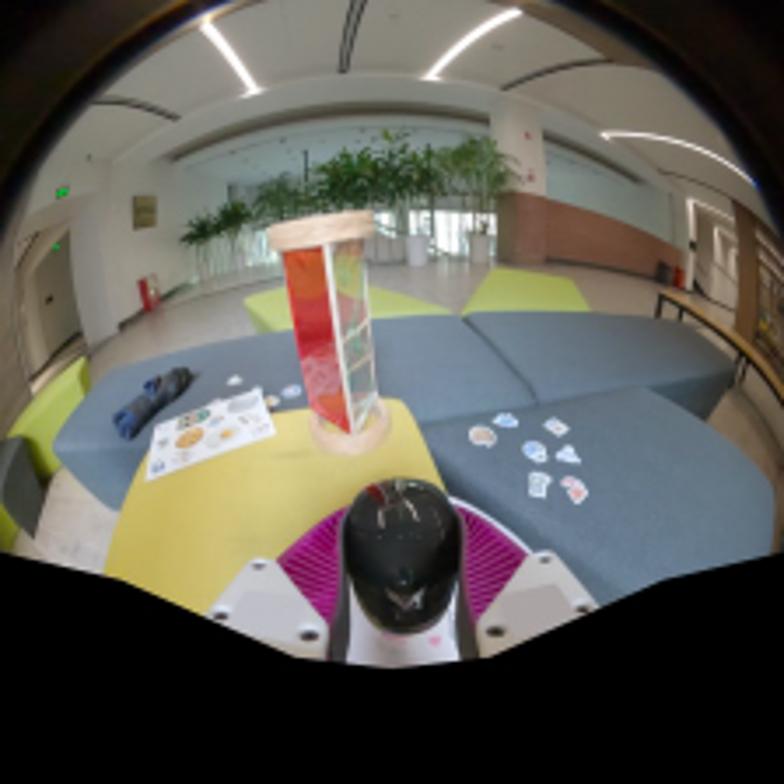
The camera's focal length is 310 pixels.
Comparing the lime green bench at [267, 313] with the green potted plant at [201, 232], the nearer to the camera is the lime green bench.
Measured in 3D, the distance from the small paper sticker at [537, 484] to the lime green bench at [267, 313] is 41.1 in.
